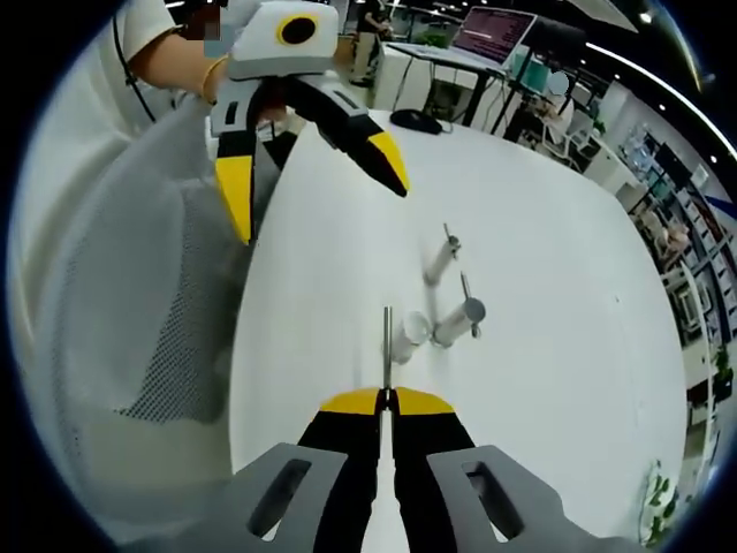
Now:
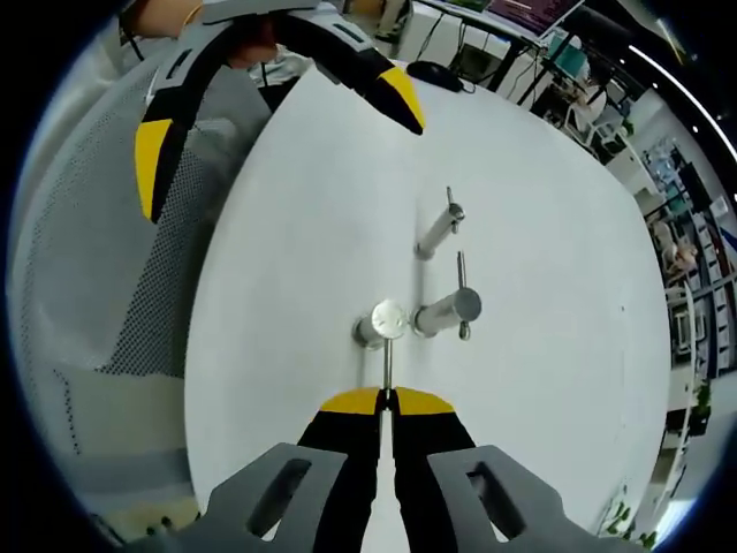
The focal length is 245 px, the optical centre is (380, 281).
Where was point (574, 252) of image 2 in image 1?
[561, 260]
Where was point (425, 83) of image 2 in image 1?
[407, 130]
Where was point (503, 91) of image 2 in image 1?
[477, 124]
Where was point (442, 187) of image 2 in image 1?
[439, 223]
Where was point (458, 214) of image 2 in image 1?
[456, 244]
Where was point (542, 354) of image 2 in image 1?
[547, 351]
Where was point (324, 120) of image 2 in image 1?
[328, 175]
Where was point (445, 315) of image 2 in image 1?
[457, 324]
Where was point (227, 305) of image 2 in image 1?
[268, 340]
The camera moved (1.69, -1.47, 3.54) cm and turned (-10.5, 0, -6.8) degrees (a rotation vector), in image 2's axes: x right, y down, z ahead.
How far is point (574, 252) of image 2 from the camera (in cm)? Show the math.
Same point in image 1: (561, 260)
Lens distortion: too large to triangulate
Depth ≈ 26.5 cm
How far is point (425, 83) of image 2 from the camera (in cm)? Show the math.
Same point in image 1: (407, 130)
Lens distortion: too large to triangulate
Depth ≈ 32.6 cm
